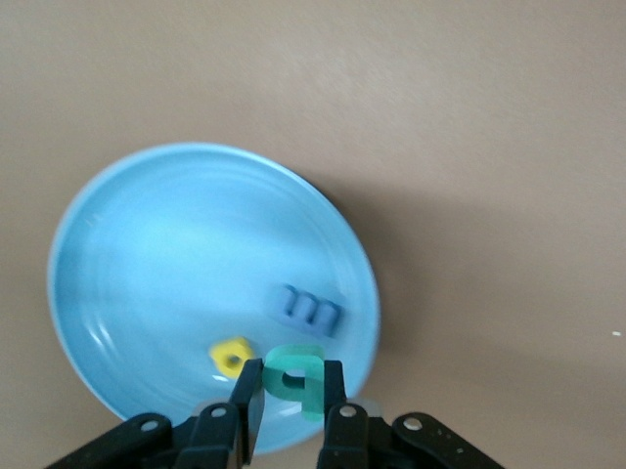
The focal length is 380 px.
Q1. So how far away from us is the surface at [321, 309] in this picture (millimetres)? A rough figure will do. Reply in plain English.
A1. The surface at [321, 309] appears at a camera distance of 233 mm.

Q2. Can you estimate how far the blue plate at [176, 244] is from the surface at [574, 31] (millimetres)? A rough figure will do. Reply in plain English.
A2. From the surface at [574, 31] to the blue plate at [176, 244] it is 252 mm.

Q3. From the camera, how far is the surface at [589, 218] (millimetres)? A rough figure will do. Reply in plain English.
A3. The distance between the lens and the surface at [589, 218] is 218 mm.

